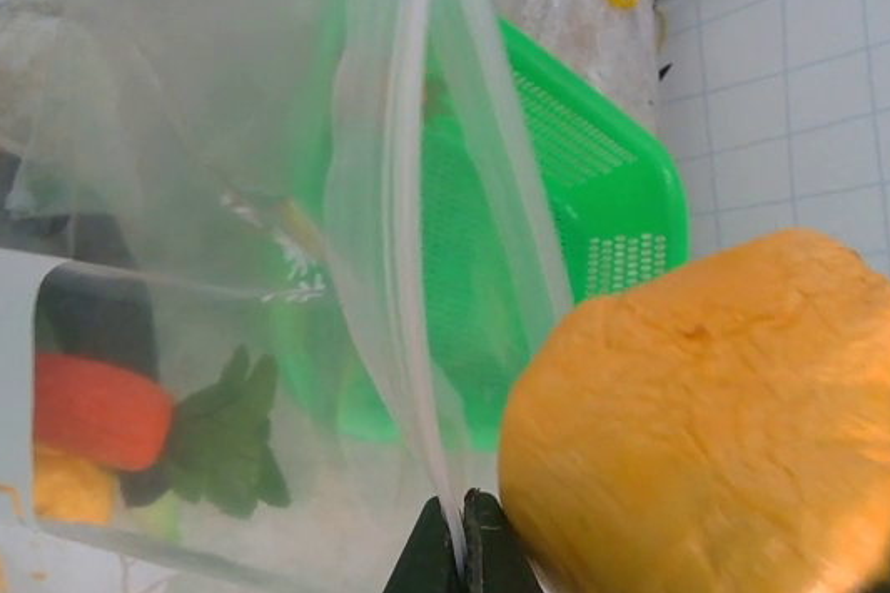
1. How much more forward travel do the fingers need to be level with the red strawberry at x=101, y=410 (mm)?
Something like 168mm.
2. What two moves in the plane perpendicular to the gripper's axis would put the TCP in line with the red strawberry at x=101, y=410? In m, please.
It's 0.161m left and 0.104m down in the gripper's frame.
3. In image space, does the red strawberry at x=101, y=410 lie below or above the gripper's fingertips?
In the image, the red strawberry at x=101, y=410 is above the gripper's fingertips.
